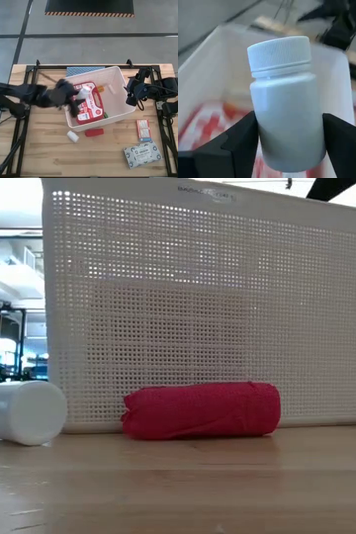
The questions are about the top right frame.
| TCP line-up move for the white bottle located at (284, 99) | left: 0.6 centimeters, up: 2.3 centimeters |
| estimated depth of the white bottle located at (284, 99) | 8.3 centimeters |
